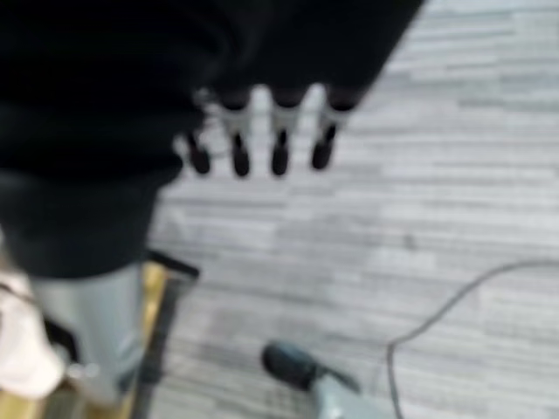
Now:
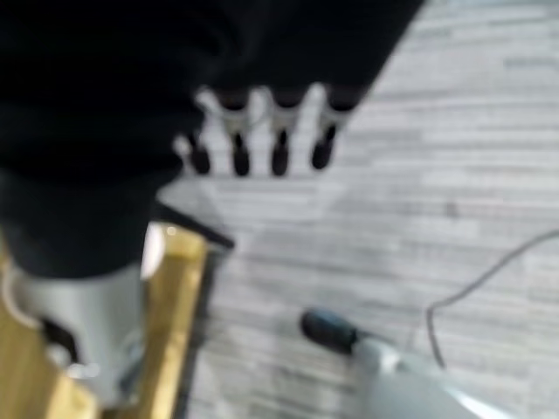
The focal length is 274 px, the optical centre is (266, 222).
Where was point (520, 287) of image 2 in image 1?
[476, 321]
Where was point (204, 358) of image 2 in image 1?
[161, 395]
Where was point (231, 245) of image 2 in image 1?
[196, 273]
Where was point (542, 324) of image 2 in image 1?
[499, 359]
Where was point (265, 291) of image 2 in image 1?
[227, 322]
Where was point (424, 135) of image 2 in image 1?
[384, 169]
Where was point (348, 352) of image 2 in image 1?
[306, 390]
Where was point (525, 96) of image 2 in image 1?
[478, 135]
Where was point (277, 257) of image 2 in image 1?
[241, 286]
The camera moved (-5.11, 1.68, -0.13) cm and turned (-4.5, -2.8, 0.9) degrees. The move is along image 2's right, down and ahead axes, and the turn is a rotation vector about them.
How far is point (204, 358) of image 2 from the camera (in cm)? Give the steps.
In image 1: (161, 395)
Lens distortion: small
With the camera's turn undone = (161, 395) rotated by (4.5, 2.8, -0.9) degrees = (183, 365)
Shift in x = 183 - 204 = -21 px
Pixels from centre = 183 - 266 = -83 px
Depth = (focal length × move right - pixels from centre × move ahead) / shift = (274 × (-5.11) - (-83) × (-0.13)) / (-21) = (-1400.14 - 10.79) / (-21) = -1410.93 / (-21) = 67.2 cm
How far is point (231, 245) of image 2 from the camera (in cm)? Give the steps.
In image 1: (196, 273)
Lens distortion: small
With the camera's turn undone = (196, 273) rotated by (4.5, 2.8, -0.9) degrees = (211, 252)
Shift in x = 211 - 231 = -20 px
Pixels from centre = 211 - 266 = -55 px
Depth = (focal length × move right - pixels from centre × move ahead) / shift = (274 × (-5.11) - (-55) × (-0.13)) / (-20) = (-1400.14 - 7.15) / (-20) = -1407.29 / (-20) = 70.4 cm
